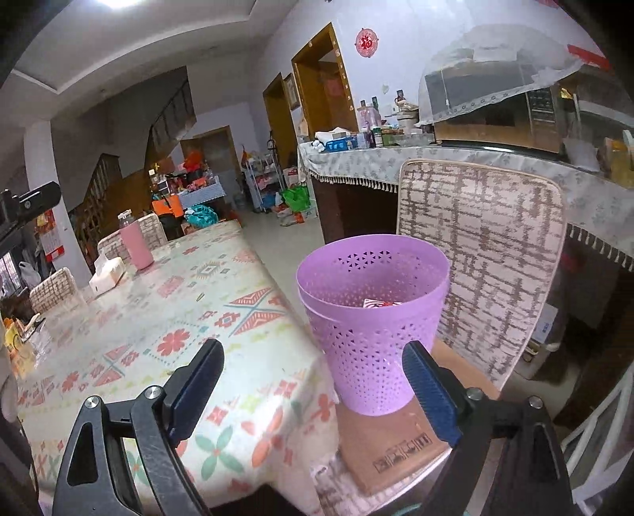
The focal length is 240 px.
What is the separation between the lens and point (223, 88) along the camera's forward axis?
3607mm

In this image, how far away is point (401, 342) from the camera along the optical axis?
0.253m

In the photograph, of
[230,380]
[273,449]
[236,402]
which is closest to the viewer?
[273,449]

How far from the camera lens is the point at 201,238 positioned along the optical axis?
725 mm

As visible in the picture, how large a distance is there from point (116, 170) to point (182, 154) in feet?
4.888

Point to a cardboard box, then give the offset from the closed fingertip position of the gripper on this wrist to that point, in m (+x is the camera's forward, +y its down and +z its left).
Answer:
[388,441], offset (0.185, 0.235, -0.123)

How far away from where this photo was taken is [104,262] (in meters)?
0.569

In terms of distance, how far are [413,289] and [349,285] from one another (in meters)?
0.115

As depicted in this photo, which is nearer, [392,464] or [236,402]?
[236,402]

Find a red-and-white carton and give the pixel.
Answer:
[377,304]

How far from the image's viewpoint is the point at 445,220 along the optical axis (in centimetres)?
45.1

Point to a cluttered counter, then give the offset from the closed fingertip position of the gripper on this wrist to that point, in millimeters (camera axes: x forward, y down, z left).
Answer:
(357, 159), offset (1023, -632, -230)

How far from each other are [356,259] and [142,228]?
3.598 feet

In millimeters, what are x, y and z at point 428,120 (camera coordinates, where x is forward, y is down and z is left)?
(735, -603, -453)

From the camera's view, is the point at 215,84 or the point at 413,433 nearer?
the point at 413,433

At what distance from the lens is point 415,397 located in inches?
14.62

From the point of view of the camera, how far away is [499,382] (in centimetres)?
36.4

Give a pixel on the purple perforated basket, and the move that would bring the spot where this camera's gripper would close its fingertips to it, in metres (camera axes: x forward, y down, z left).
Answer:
(373, 337), offset (0.122, 0.032, -0.064)

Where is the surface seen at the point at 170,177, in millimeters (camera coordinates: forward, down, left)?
(2797, -1356, 1987)

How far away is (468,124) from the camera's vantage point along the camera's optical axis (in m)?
0.584

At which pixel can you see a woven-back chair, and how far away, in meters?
[484,254], 0.382 meters

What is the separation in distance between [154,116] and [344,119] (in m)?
3.918
